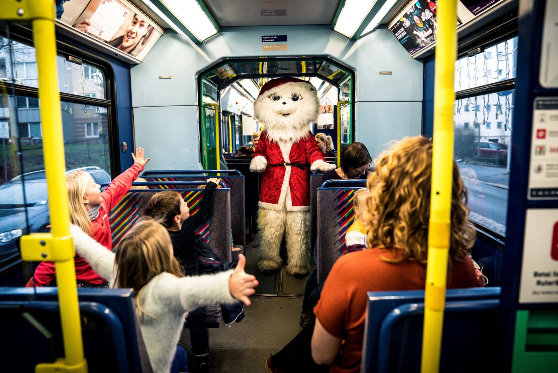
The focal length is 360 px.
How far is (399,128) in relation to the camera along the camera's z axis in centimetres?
476

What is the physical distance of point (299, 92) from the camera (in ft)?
14.3

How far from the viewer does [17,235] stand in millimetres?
2785

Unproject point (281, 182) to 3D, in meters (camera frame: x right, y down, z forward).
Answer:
(0.02, -0.05, 4.17)

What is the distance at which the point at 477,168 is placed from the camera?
3.28 metres

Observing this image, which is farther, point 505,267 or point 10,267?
point 10,267

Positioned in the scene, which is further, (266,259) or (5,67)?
(266,259)

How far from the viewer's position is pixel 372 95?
473cm

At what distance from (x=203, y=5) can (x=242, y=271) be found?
3.44 metres

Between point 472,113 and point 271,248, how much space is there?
2.49 metres

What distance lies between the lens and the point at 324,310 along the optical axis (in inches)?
45.3

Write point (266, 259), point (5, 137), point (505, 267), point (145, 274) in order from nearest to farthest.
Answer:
point (505, 267)
point (145, 274)
point (5, 137)
point (266, 259)

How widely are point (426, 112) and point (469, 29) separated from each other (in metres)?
1.60

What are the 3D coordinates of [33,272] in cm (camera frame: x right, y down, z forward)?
(-76, 27, 113)

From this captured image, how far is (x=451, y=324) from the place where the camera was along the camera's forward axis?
1090 mm

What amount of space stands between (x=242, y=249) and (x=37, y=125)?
2.50 m

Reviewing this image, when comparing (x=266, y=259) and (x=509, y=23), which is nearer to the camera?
(x=509, y=23)

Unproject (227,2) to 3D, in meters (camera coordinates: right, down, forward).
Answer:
(-0.54, -1.95, 3.85)

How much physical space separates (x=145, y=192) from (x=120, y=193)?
27 centimetres

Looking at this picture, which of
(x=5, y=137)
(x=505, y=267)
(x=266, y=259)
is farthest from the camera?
(x=266, y=259)

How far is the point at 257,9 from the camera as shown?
13.5 feet

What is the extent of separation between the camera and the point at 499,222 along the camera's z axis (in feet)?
9.98

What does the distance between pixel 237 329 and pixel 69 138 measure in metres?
2.37
